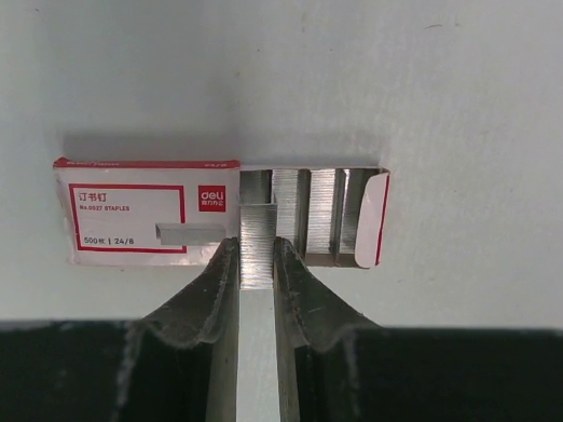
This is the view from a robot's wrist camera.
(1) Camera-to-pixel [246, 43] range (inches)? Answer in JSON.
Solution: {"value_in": 5.7}
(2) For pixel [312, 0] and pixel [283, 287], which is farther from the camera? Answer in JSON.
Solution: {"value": "pixel [312, 0]"}
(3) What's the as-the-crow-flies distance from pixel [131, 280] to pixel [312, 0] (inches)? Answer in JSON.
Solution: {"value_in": 5.0}
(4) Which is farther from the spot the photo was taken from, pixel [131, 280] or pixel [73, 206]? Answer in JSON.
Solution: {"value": "pixel [131, 280]"}
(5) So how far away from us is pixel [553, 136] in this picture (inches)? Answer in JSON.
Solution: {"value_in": 6.3}
